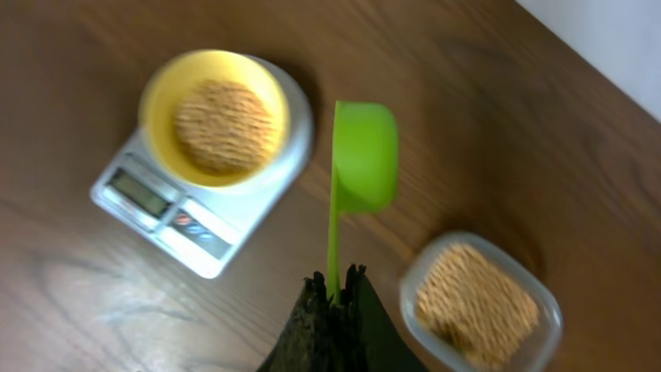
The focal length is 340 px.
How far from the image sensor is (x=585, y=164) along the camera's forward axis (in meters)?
0.43

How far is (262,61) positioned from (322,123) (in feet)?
0.30

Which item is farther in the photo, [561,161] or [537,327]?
[561,161]

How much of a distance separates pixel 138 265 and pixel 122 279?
22 mm

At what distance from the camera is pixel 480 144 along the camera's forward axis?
40.8cm

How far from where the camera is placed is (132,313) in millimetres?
353

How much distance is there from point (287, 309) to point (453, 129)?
287mm

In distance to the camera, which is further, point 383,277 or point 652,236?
point 652,236

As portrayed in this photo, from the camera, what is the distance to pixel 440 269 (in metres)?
0.33

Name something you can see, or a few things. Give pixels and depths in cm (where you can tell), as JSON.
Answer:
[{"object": "green scoop", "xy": [364, 155], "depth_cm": 11.6}, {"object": "clear container", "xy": [480, 300]}]

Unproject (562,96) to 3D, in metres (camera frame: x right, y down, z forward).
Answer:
(0.300, -0.112, 0.424)

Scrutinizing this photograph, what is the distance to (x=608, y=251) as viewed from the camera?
429 millimetres

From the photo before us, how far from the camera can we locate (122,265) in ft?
1.16

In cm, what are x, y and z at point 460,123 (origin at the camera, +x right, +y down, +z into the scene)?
(16.1, -7.4, 40.5)

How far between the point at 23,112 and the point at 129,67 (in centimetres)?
11.4

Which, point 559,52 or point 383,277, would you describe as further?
point 559,52

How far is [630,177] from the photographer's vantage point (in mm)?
435

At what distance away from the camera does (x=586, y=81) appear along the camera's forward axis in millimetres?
429
